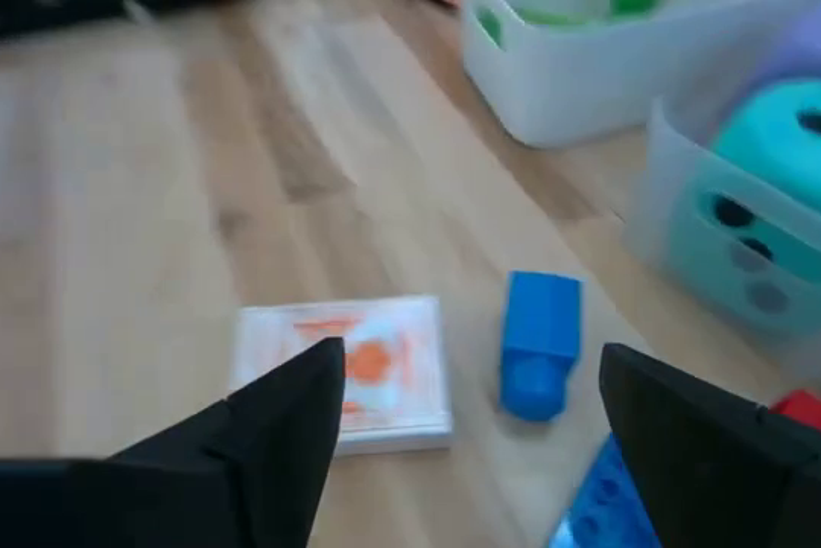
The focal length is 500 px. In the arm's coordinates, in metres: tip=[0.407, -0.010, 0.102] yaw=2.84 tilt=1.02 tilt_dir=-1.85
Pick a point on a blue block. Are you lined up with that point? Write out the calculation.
Blue block: at (543, 314)
Spot straight below the gripper: (465, 495)
Error right in the picture ≈ 0.035 m
Error up in the picture ≈ 0.064 m
Picture right, in the arm's axes = (cos(yaw), sin(yaw)) = (cos(2.84), sin(2.84)) = (-0.955, 0.297)
Picture up, in the arm's axes = (-sin(yaw), cos(yaw)) = (-0.297, -0.955)
Move = error right × picture right + error up × picture up = 0.035 × (-0.955, 0.297) + 0.064 × (-0.297, -0.955) = (-0.052, -0.051) m
Target = tip + move = (0.407, -0.010) + (-0.052, -0.051) = (0.355, -0.061) m
Length of the move = √((-0.052)² + (-0.051)²) = 0.073 m
Lined up (within 0.02 m)? 0.073 ≥ 0.02, so no
